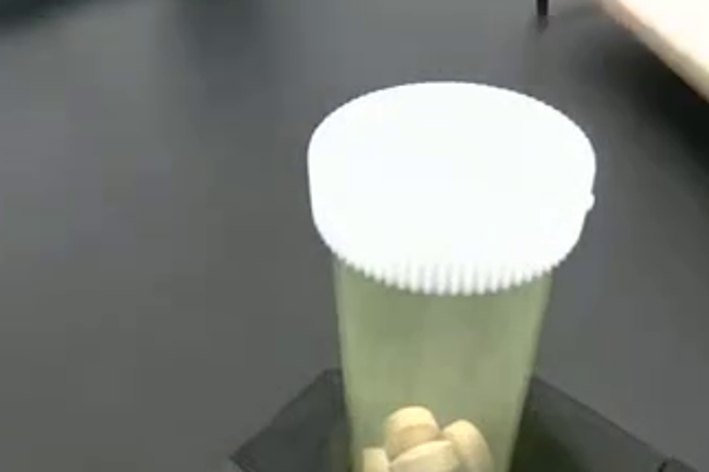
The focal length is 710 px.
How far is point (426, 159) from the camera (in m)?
0.076
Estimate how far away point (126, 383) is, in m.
0.290
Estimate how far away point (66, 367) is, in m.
0.299
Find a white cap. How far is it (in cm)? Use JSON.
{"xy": [451, 163], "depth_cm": 7.5}
